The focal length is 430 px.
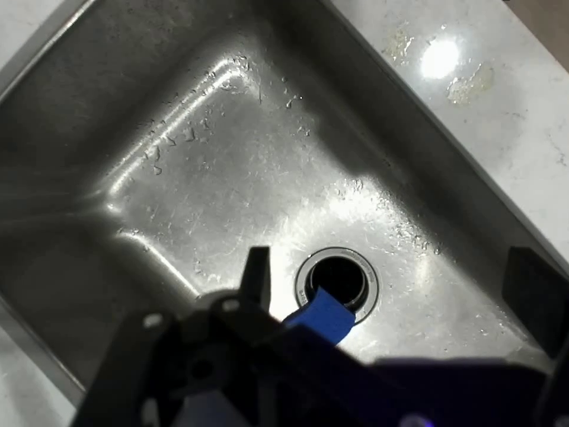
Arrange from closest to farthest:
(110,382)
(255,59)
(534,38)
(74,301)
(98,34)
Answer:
1. (110,382)
2. (534,38)
3. (98,34)
4. (74,301)
5. (255,59)

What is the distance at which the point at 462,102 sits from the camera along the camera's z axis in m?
0.34

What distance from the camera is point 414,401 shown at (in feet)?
0.24

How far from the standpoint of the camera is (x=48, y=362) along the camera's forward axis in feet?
1.39

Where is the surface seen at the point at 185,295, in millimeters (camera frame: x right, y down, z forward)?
(-142, 117, 631)

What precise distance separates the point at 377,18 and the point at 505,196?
17.5cm

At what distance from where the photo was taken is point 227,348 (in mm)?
113

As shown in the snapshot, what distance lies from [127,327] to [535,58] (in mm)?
354

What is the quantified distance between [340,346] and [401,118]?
14.29 inches

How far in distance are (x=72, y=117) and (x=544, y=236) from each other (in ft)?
1.61

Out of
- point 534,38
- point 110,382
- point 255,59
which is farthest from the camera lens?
point 255,59

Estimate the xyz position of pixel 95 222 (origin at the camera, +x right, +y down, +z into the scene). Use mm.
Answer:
(-260, 12, 612)

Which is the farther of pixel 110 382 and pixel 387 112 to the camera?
pixel 387 112

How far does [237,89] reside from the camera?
1.956 ft

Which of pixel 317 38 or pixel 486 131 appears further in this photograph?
pixel 317 38

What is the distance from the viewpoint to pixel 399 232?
60.0cm

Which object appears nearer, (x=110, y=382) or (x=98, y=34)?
(x=110, y=382)

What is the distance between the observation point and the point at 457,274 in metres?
0.59

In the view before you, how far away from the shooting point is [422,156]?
45.5 centimetres

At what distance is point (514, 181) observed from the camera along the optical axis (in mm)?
339

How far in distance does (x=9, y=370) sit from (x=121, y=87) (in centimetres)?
31.8

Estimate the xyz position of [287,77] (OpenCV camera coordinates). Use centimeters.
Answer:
(0.4, -18.0, 57.9)

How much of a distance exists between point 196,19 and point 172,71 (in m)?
0.08
